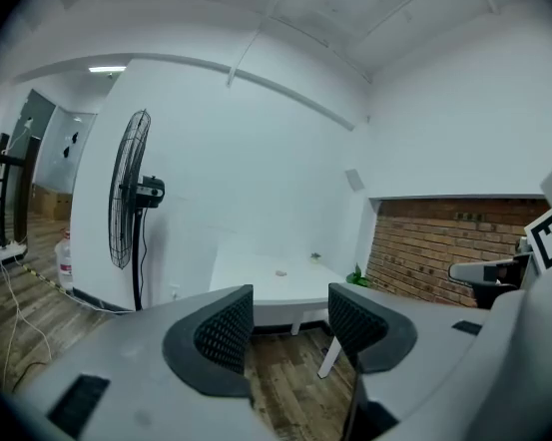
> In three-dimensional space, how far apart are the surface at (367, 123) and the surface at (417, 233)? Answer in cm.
approximately 118.7 centimeters
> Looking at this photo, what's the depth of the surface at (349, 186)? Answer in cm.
approximately 128.8 centimeters
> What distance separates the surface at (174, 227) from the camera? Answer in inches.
approximately 34.9 inches
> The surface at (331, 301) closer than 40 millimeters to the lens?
no
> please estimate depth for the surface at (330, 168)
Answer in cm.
approximately 120.3 centimeters
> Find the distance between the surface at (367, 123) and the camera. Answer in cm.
approximately 121.4 centimeters
